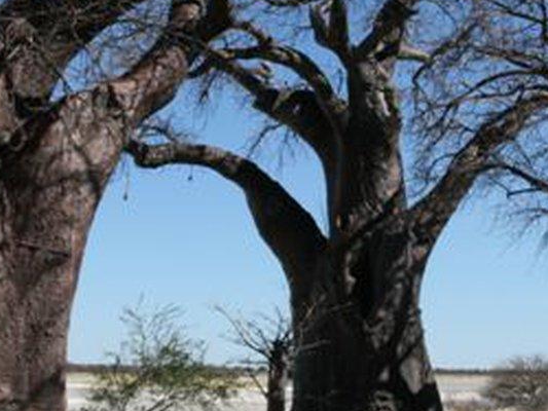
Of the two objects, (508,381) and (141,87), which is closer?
(141,87)

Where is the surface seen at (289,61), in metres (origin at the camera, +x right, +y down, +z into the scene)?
(0.24, -2.25, 21.36)

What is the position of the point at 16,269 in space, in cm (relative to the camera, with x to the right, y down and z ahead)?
(-214, 53, 1167)

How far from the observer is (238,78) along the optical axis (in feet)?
71.0

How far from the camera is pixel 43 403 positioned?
11711 mm

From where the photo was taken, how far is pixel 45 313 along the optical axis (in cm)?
1180

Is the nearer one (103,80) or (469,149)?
(103,80)

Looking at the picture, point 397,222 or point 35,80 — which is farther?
point 397,222

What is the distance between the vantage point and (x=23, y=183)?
466 inches

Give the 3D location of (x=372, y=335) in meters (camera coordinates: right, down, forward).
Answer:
(1.47, 1.94, 20.53)

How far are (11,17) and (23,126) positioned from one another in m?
0.94

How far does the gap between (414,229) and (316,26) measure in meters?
3.47

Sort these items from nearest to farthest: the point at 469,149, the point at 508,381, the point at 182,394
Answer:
the point at 182,394, the point at 469,149, the point at 508,381

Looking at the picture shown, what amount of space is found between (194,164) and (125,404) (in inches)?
400

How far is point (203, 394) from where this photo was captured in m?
12.2

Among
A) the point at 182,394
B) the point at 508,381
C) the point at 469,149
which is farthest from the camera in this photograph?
the point at 508,381

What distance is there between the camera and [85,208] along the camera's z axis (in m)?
12.1

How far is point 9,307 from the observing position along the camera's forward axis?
11.6 m

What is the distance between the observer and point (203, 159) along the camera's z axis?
2175 centimetres

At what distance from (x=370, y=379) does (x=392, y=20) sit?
5296mm

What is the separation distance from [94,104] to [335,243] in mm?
9163

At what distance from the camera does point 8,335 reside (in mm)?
11524

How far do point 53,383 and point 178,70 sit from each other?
10.1 feet
